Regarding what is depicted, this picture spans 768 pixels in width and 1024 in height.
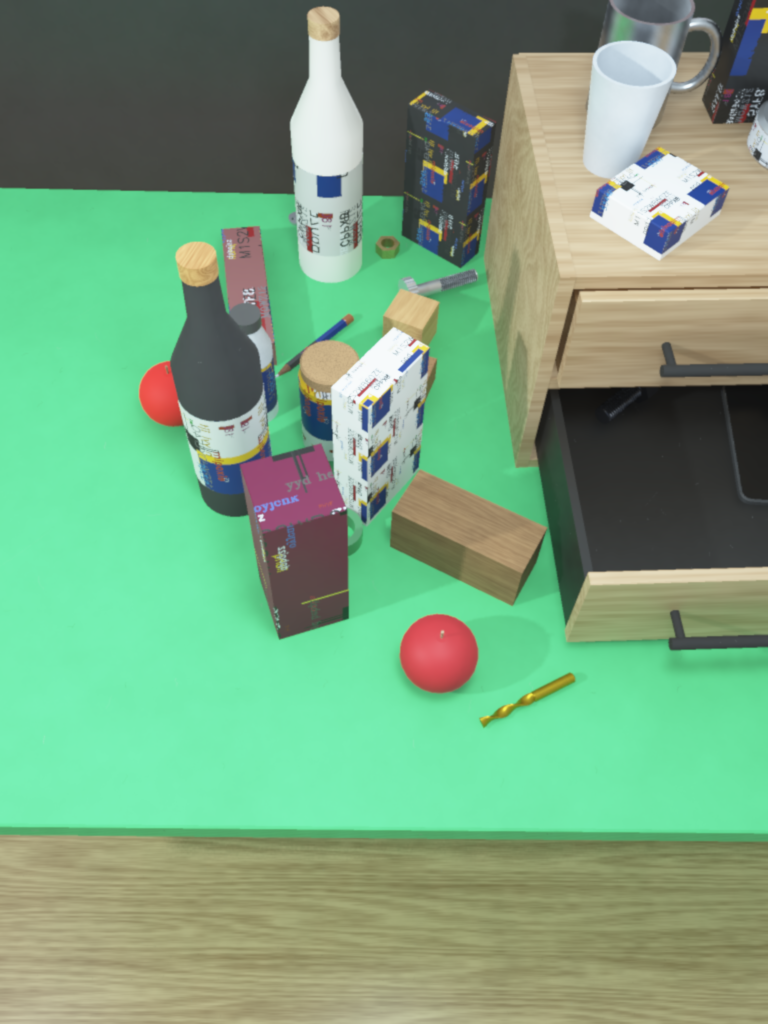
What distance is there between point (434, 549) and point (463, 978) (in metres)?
0.870

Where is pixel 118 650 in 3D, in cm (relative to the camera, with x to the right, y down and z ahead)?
(-24.1, 12.6, 85.8)

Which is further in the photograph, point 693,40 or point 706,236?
point 693,40

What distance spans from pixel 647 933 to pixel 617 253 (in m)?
1.134

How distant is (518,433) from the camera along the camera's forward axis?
96.1 cm

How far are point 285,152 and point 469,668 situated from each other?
2.942 ft

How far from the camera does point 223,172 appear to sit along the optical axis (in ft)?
4.614

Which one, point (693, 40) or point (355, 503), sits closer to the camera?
point (355, 503)

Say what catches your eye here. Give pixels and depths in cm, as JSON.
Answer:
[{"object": "nut", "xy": [387, 243], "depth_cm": 115.9}, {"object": "block", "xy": [412, 316], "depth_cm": 103.4}]

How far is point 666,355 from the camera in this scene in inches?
31.91

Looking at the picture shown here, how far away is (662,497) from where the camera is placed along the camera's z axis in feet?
3.105

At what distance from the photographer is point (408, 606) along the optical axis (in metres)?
0.890

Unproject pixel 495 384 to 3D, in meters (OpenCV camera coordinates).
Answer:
(0.123, -0.141, 1.044)

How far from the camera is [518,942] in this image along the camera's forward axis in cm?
146.3

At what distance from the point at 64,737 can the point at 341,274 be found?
608 mm

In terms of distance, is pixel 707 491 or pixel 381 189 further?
pixel 381 189

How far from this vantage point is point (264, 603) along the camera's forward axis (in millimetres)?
888

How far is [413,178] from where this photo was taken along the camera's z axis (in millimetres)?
1095
